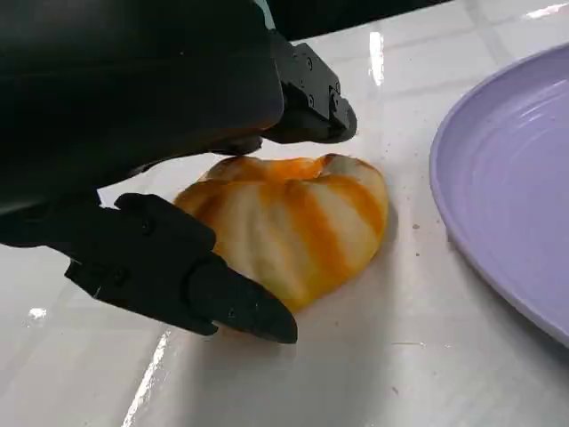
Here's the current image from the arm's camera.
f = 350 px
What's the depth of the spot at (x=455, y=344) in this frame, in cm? 12.3 cm.
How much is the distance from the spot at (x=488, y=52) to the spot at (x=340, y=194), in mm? 214 mm.
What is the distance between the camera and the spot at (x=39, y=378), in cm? 17.4 cm.
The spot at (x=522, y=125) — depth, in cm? 17.2 cm.
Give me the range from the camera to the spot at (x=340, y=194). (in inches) 5.7 in.
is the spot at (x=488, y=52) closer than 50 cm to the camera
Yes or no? Yes.
